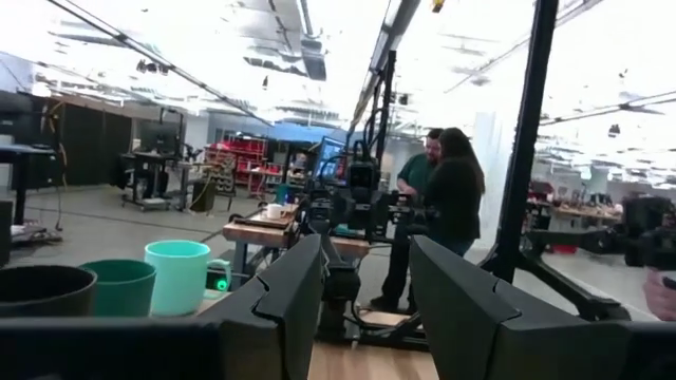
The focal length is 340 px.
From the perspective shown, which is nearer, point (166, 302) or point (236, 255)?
point (166, 302)

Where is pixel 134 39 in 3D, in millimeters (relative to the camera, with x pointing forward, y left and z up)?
(4943, 3003, 2243)

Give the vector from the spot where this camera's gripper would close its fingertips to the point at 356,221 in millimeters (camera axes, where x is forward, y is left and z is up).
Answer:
(506, -19, -31)

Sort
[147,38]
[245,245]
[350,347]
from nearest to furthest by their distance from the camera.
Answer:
[350,347] < [245,245] < [147,38]

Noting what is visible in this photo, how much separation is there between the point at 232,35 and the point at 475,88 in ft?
11.593

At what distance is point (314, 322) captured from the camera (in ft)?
0.301

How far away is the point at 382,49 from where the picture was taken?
268.6 centimetres

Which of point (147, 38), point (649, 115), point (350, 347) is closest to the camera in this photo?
point (350, 347)

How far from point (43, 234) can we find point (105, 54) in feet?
9.977

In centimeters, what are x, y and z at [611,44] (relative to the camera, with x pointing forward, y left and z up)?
(351.6, -281.5, 154.2)

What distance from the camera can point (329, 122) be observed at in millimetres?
5573

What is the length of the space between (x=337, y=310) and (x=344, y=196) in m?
0.303

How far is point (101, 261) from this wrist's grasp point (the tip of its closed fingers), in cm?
38.5

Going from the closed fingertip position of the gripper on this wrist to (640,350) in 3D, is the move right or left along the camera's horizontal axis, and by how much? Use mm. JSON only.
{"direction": "right", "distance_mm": 22}

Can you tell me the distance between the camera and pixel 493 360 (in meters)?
0.061

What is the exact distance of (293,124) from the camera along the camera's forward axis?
5.702 meters

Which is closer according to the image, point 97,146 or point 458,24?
point 458,24

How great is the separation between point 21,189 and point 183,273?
478.2 cm

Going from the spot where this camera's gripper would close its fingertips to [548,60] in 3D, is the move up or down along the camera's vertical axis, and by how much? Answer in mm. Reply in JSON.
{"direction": "up", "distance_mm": 288}

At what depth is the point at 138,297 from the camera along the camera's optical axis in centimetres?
34.2

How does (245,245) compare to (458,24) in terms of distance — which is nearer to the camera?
(245,245)

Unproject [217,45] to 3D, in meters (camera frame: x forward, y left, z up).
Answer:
(5.153, 1.868, 2.231)

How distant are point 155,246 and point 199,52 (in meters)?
5.725

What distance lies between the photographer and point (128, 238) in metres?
4.293

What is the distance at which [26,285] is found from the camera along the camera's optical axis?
0.261m

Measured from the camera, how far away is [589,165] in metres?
4.669

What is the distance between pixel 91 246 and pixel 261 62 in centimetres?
345.4
